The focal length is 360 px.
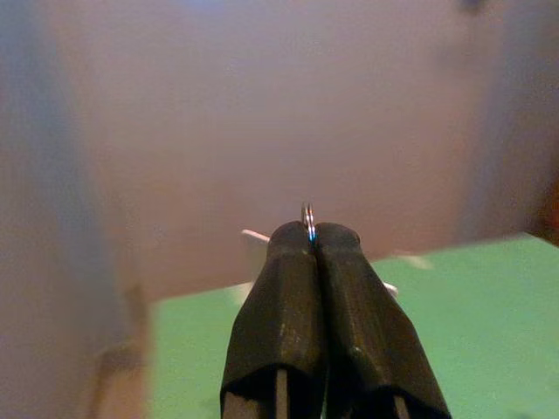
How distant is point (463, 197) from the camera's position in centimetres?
97.4

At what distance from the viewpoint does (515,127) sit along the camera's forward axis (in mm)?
918

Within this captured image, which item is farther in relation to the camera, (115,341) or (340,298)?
(115,341)

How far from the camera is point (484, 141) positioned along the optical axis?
91.0 cm

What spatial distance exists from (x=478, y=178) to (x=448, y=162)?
0.117m

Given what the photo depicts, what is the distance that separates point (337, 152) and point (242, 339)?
795 millimetres

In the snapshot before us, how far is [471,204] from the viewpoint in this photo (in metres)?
0.994

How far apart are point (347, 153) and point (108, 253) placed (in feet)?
1.948

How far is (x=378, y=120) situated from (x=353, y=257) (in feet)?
2.626

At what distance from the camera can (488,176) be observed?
3.168ft

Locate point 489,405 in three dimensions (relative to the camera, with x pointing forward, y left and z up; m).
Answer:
(0.299, -0.173, -0.166)

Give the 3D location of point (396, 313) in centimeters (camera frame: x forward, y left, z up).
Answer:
(6.5, -2.1, -1.9)

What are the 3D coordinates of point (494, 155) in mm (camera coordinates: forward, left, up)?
(939, -557, 138)

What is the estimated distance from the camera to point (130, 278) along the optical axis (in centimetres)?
84.7

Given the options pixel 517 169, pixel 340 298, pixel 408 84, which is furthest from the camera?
pixel 517 169

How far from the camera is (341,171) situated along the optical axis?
85.3 centimetres

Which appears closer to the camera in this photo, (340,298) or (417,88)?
(340,298)

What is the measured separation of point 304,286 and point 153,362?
34.4cm

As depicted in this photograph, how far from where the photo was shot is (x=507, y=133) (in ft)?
3.016

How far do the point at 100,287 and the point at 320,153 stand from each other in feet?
1.992

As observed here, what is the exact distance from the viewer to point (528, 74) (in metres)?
0.867

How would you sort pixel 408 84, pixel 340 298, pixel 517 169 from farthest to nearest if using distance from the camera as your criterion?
pixel 517 169
pixel 408 84
pixel 340 298
